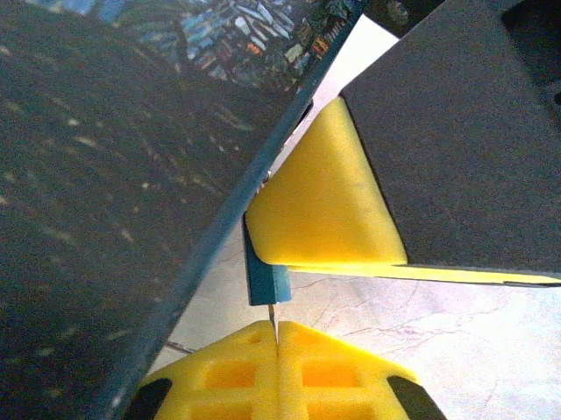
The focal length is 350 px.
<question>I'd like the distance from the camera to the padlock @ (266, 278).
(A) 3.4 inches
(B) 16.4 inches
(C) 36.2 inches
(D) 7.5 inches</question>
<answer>(A) 3.4 inches</answer>
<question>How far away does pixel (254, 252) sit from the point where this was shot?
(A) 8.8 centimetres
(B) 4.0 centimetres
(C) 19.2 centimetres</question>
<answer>(A) 8.8 centimetres</answer>
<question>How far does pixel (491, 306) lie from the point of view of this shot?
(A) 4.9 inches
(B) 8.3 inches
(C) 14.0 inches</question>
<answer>(B) 8.3 inches</answer>
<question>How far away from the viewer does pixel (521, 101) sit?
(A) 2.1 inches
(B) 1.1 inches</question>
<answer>(A) 2.1 inches</answer>
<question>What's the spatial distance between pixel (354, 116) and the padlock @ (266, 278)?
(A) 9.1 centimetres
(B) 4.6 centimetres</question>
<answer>(B) 4.6 centimetres</answer>
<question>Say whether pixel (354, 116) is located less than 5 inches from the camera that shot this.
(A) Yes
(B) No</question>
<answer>(A) Yes</answer>
